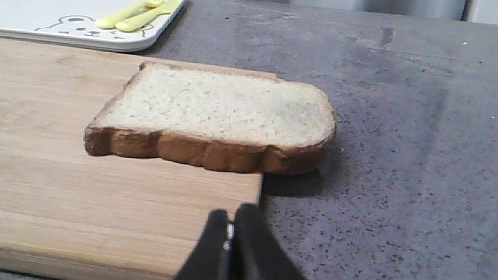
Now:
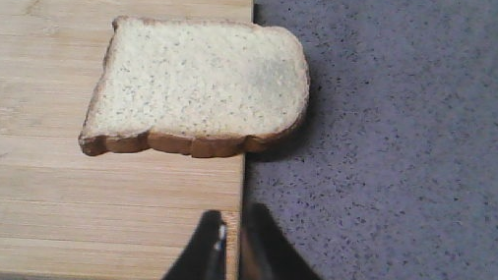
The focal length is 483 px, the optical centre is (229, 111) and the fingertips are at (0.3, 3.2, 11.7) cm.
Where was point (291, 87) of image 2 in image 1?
[316, 120]
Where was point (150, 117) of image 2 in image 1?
[165, 122]
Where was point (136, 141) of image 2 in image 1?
[146, 142]
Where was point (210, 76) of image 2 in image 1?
[231, 104]
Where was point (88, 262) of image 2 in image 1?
[63, 239]
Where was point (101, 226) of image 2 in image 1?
[88, 210]
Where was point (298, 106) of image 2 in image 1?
[323, 132]
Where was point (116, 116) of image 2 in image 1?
[129, 118]
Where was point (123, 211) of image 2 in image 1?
[117, 201]
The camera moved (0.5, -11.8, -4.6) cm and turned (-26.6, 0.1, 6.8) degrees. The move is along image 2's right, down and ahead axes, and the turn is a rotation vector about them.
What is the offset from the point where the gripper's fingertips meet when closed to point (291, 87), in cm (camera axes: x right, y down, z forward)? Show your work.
Match in image 1: (316, 120)
Lens distortion: small
Without the rotation = (316, 120) rotated by (26.6, -0.1, -6.8) degrees = (311, -131)
Parallax in y = -131 - 87 = -218 px
Pixels from centre = -131 - 111 = -242 px
Depth = (focal length * move down - pixels from centre * move ahead) / parallax = (483 * (-11.8) - (-242) * (-4.6)) / (-218) = (-5699.4 - 1113.2) / (-218) = -6812.6 / (-218) = 31.3 cm
Right of the camera = (x - centre x) * depth / focal length = (291 - 229) * 31.3 / 483 = 4.0 cm
Down from the camera = (y - centre y) * depth / focal length = (87 - 111) * 31.3 / 483 = -1.6 cm
Offset = (right, down, depth) - fingertips = (4.0, -1.6, 31.3) - (0.3, 3.2, 11.7) = (3.7, -4.8, 19.6) cm
Between the fingers? no
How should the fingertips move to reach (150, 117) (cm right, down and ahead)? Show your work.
Match in image 1: (165, 122)
Lens distortion: small
Without the rotation = (165, 122) rotated by (26.6, -0.1, -6.8) degrees = (145, -108)
Parallax in y = -108 - 117 = -225 px
Pixels from centre = -108 - 111 = -219 px
Depth = (focal length * move down - pixels from centre * move ahead) / parallax = (483 * (-11.8) - (-219) * (-4.6)) / (-225) = (-5699.4 - 1007.4) / (-225) = -6706.8 / (-225) = 29.8 cm
Right of the camera = (x - centre x) * depth / focal length = (150 - 229) * 29.8 / 483 = -4.9 cm
Down from the camera = (y - centre y) * depth / focal length = (117 - 111) * 29.8 / 483 = 0.4 cm
Offset = (right, down, depth) - fingertips = (-4.9, 0.4, 29.8) - (0.3, 3.2, 11.7) = (-5.2, -2.8, 18.1) cm
Between the fingers? no
